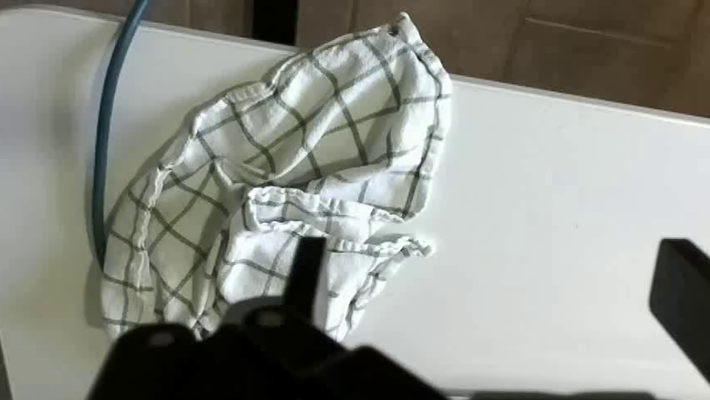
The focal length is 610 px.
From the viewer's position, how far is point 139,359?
0.339ft

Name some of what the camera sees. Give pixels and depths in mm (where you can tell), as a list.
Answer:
- cable (114, 76)
- table (582, 209): 473 mm

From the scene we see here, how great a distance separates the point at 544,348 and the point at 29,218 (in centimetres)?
46.6

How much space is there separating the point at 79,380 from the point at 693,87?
1228 millimetres

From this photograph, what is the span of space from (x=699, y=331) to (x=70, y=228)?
0.503 metres

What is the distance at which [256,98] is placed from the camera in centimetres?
44.9

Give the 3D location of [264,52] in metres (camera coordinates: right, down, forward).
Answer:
(-0.065, -0.106, 0.436)

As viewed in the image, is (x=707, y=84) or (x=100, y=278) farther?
(x=707, y=84)

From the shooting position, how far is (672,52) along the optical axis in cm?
120.6

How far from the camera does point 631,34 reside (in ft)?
3.918

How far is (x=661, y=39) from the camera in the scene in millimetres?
1195

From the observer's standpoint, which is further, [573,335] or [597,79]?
[597,79]

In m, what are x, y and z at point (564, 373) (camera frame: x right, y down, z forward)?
(0.198, 0.164, 0.569)

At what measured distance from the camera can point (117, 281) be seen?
51.3 centimetres

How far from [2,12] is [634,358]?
587 millimetres

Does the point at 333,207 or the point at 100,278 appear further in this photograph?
the point at 100,278

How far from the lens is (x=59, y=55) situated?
1.462 feet

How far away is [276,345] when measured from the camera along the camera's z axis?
0.109 m
